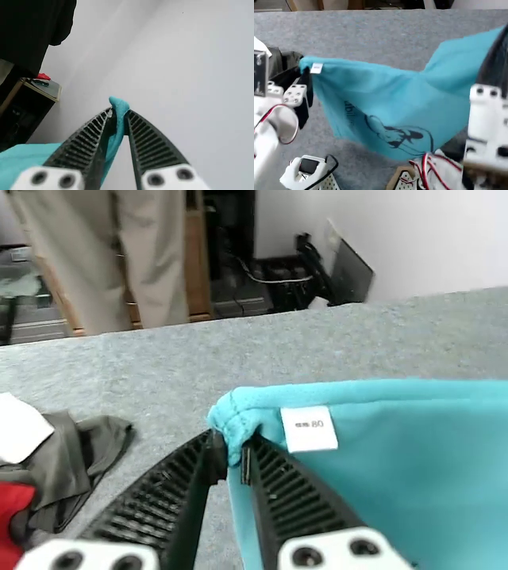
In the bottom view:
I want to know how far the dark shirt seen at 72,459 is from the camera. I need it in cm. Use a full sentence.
The dark shirt seen at 72,459 lies at roughly 41.2 cm from the camera.
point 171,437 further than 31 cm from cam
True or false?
True.
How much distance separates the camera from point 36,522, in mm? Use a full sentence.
The distance between the lens and point 36,522 is 374 mm.
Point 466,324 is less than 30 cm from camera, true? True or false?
False.
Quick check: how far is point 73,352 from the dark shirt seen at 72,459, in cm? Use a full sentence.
Point 73,352 and the dark shirt seen at 72,459 sit about 24.5 cm from each other.
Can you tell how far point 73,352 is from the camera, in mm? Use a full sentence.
The range from the camera to point 73,352 is 597 mm.
